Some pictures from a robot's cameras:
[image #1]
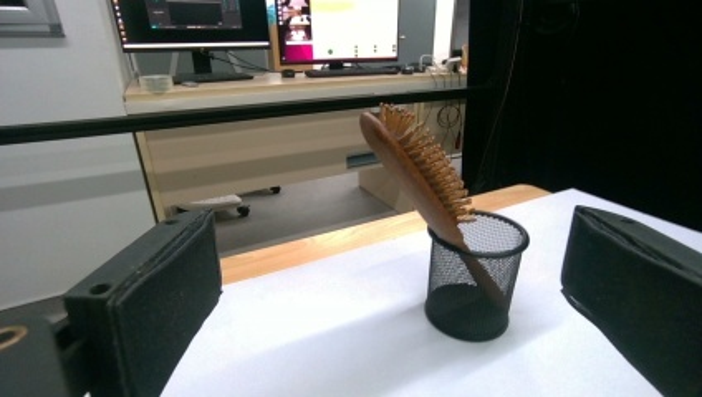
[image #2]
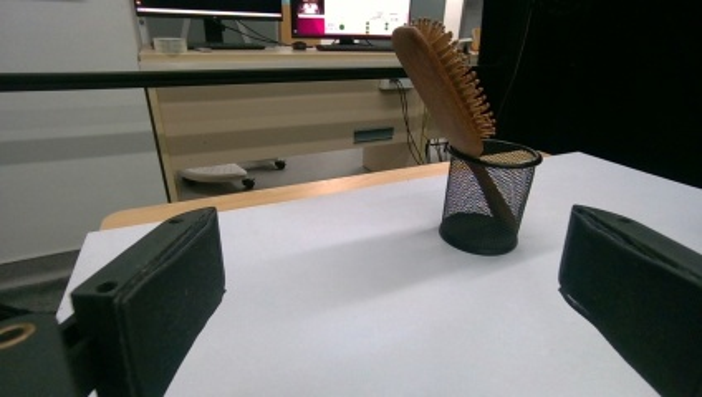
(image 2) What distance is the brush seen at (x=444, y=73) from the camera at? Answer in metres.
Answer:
~0.28 m
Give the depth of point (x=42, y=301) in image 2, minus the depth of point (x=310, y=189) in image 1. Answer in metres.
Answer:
-1.13 m
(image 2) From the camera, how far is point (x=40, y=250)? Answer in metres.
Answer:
~1.27 m
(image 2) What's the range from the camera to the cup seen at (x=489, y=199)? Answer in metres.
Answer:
~0.34 m
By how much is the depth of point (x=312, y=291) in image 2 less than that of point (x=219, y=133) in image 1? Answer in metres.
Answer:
1.05 m
